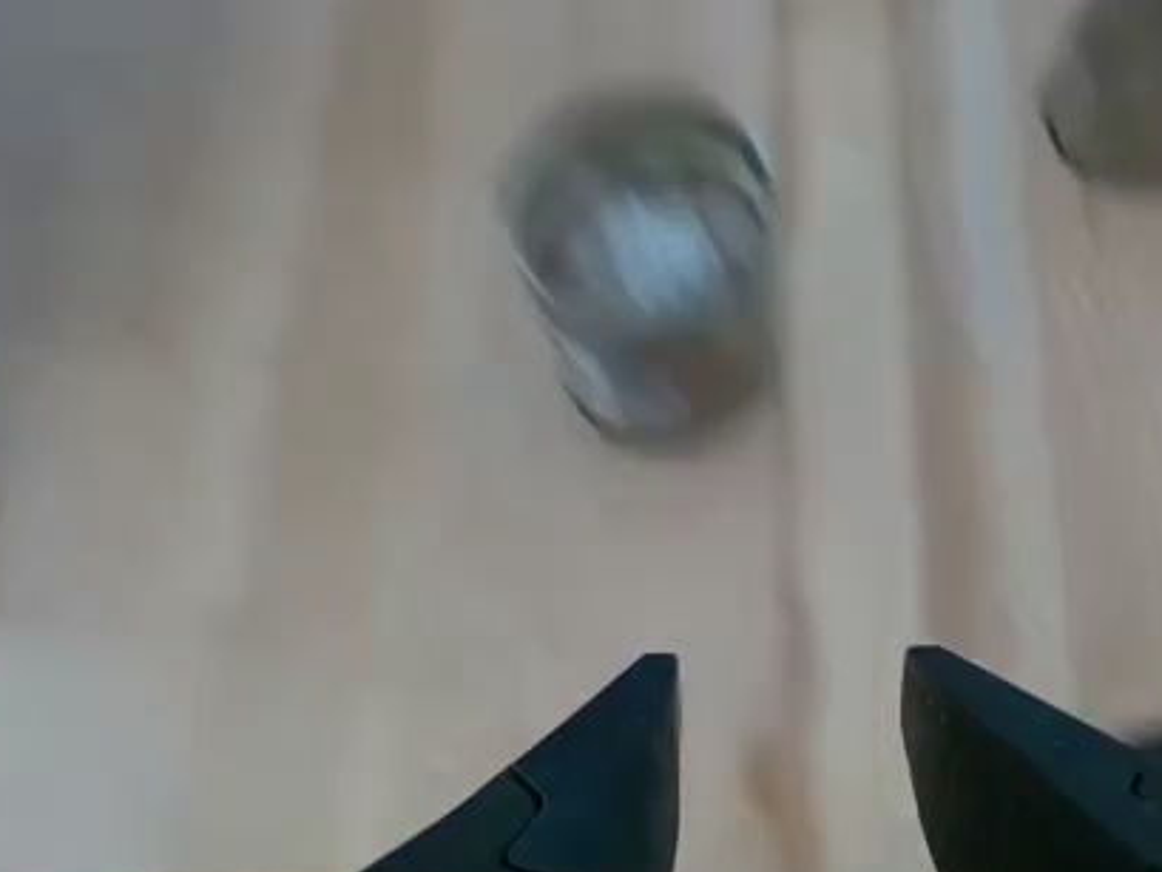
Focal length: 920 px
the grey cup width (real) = 2.7 inches
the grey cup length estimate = 4.4 inches
